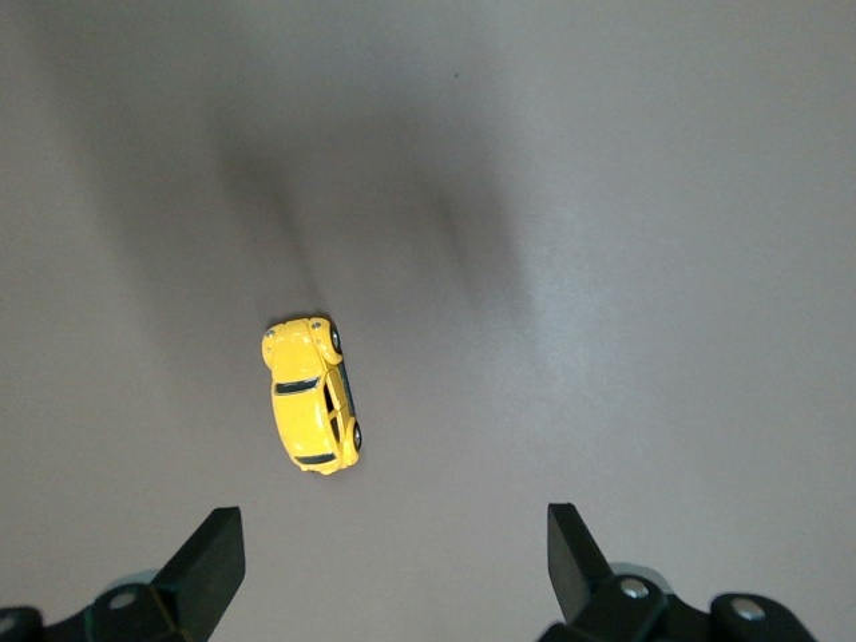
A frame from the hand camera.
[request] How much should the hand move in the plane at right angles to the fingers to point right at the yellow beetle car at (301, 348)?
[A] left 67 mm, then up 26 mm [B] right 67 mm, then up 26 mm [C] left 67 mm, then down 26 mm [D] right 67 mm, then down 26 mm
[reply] [A]
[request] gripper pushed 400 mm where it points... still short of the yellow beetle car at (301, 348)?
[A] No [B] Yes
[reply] [A]
